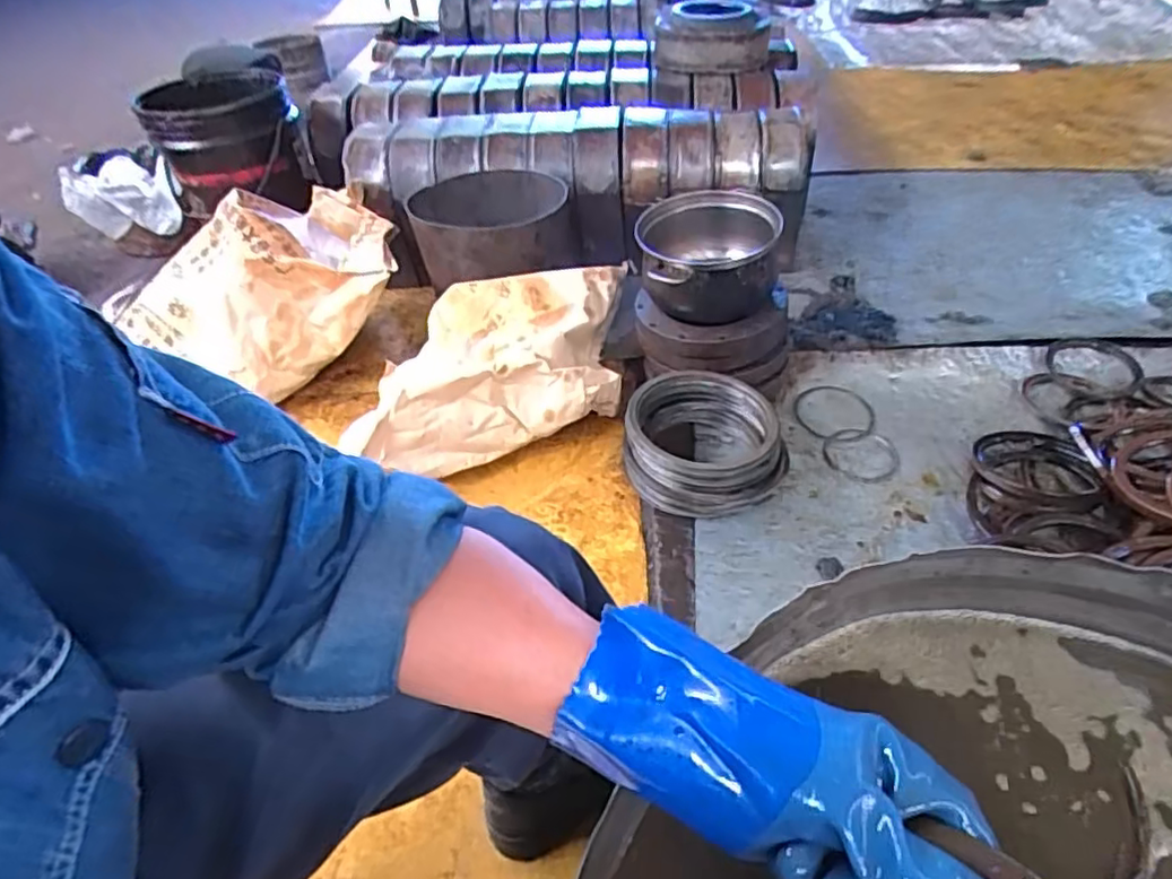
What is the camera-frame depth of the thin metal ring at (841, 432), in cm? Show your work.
Edge pixels: (790, 410), (876, 417)
Real size parallel to the image plane ~ 13.8 cm
Apparent size = sqrt((876 - 790)**2 + (417 - 410)**2) = 86 px
Focal length ~ 690 px
Depth = focal length * real size / apparent size = 690 * 13.8 / 86 = 110.7 cm
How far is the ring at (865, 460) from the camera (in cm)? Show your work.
Edge pixels: (820, 452), (900, 461)
Real size parallel to the image plane ~ 12.2 cm
Apparent size = sqrt((900 - 820)**2 + (461 - 452)**2) = 81 px
Depth = focal length * real size / apparent size = 690 * 12.2 / 81 = 103.9 cm
